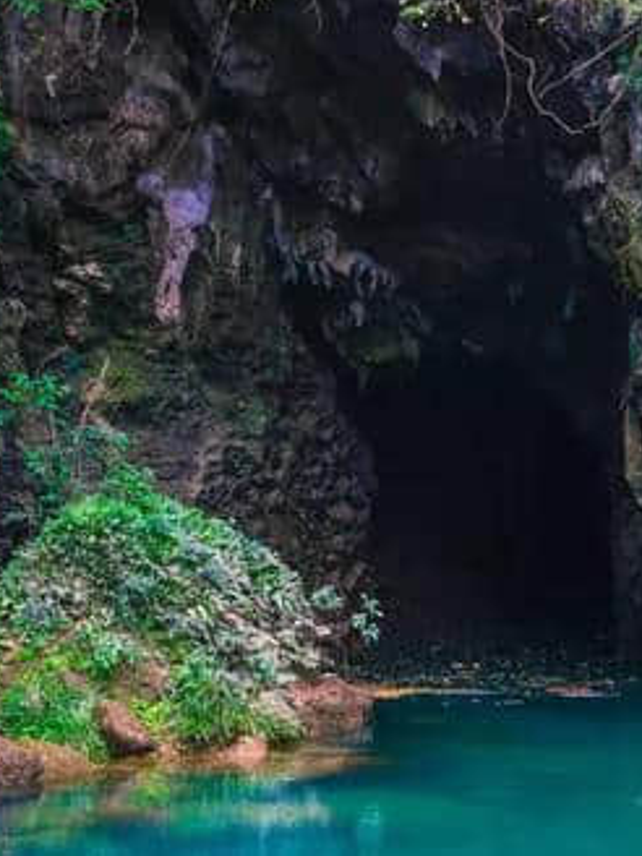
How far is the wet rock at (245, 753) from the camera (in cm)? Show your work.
Edge pixels: (215, 753), (269, 753)
Physical size ≈ 31.8 cm
Size in pixels = 269 - 215 = 54 px
Focal length ≈ 1520 px
Depth = focal length · physical size / size in pixels = 1520 · 31.8 / 54 = 895.1 cm
